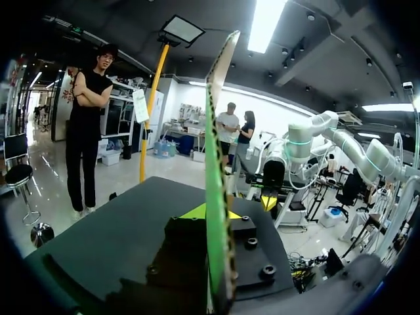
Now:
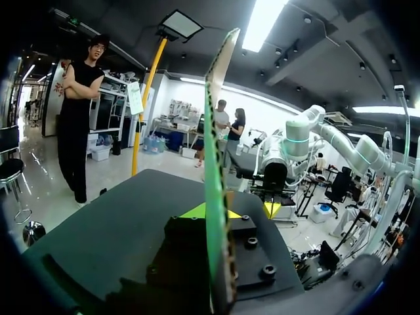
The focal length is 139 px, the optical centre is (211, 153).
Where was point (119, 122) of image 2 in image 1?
[129, 127]
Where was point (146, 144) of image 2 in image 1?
[157, 148]
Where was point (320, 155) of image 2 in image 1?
[331, 156]
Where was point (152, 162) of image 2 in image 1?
[163, 166]
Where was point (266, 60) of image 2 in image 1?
[273, 61]
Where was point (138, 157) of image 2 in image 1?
[147, 162]
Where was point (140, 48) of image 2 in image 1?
[147, 53]
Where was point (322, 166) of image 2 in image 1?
[333, 168]
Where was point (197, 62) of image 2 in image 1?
[205, 65]
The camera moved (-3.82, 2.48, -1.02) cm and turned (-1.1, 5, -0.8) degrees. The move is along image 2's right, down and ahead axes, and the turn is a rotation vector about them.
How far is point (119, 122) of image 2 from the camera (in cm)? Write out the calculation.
In image 1: (129, 127)
Lens distortion: too large to triangulate
Estimated depth ≈ 290.3 cm
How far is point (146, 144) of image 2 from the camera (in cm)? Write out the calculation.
In image 1: (157, 148)
Lens distortion: too large to triangulate
Estimated depth ≈ 349.2 cm
